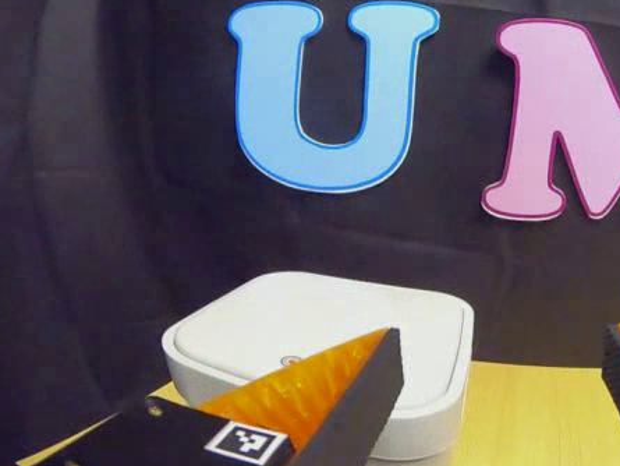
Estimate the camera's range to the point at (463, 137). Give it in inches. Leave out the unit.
22.6
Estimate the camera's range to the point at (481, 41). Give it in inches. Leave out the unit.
20.2
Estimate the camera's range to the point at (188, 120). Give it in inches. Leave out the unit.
30.2
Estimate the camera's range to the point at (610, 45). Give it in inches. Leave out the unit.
16.9
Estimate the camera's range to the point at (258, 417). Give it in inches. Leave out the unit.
4.4
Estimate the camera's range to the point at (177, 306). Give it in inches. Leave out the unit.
38.4
